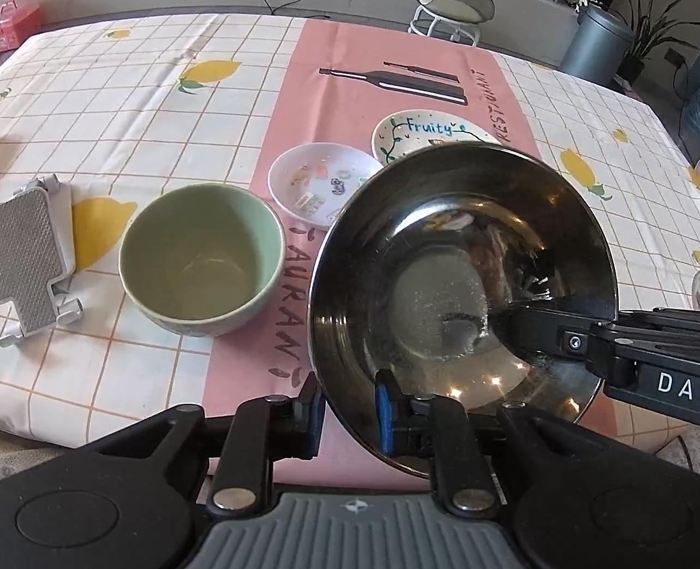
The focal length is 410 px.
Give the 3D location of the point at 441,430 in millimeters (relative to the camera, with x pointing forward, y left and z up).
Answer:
(86, -20, -33)

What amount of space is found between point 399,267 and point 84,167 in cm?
30.6

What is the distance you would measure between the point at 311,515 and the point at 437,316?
124mm

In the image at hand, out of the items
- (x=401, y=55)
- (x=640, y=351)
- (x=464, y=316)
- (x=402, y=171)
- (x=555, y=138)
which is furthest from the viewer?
(x=401, y=55)

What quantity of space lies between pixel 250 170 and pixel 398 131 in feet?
0.470

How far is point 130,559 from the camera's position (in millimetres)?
42

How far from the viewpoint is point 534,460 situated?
0.067 metres

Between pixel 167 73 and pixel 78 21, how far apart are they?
1.670 m

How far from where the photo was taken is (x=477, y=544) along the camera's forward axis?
0.050 m

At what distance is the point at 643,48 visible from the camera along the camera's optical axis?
54.73 inches

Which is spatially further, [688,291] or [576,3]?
[576,3]

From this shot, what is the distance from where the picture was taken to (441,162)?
14.1 cm

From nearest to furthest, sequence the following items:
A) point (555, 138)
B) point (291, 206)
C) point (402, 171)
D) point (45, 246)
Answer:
point (402, 171), point (45, 246), point (291, 206), point (555, 138)

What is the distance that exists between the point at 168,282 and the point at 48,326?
0.309ft

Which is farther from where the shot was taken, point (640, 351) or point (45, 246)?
point (45, 246)

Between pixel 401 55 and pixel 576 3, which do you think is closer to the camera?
pixel 401 55

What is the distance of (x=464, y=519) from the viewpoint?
56 millimetres

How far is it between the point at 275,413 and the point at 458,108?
419 mm

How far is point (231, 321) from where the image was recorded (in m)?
0.203

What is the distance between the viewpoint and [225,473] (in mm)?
66

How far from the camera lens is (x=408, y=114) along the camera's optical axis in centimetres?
37.6

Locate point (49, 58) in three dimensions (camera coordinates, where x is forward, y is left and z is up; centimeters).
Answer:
(39.5, 43.1, 32.1)

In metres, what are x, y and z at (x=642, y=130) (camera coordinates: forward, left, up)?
(0.528, -0.500, 0.264)
